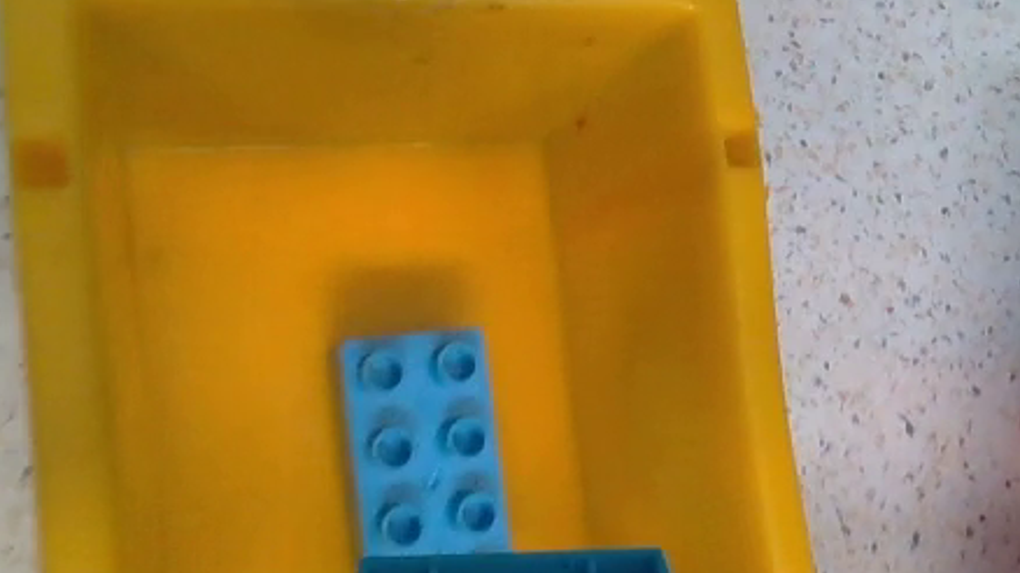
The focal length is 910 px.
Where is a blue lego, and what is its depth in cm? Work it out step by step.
Location: (415, 390)
Edge pixels: (349, 453), (495, 437)
Size in pixels = √((495 − 349)² + (453 − 437)²) = 147 px
Real size ≈ 3.1 cm
Depth = focal length × real size / size in pixels = 910 × 3.1 / 147 = 19.2 cm
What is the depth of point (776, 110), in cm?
25.7
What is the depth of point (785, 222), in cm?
25.5
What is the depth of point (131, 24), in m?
0.14
